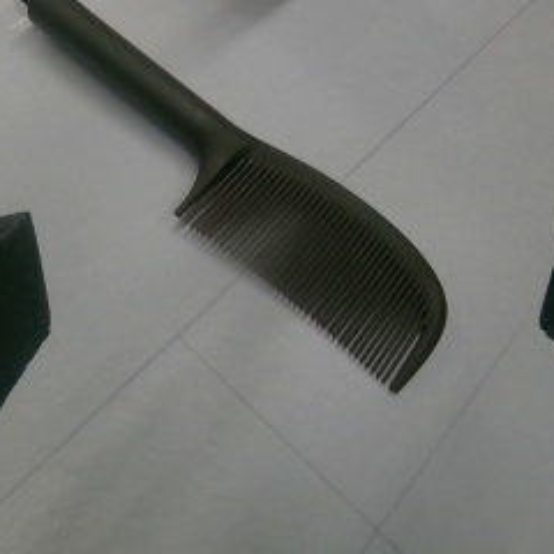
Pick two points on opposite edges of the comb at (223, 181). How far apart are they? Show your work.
Physical span ≈ 4.3 cm
Edges: (189, 224), (257, 140)
Apparent span = √((257 - 189)² + (224 - 140)²) = 108 px
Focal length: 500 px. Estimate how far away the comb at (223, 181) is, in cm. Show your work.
Distance from the camera = focal length · physical span / apparent span = 500 · 4.3 / 108 = 19.9 cm
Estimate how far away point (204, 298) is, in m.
0.182
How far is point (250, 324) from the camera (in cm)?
18.1
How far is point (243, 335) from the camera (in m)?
0.179
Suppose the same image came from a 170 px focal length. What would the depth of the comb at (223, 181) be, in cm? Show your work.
Distance from the camera = focal length · physical span / apparent span = 170 · 4.3 / 108 = 6.8 cm
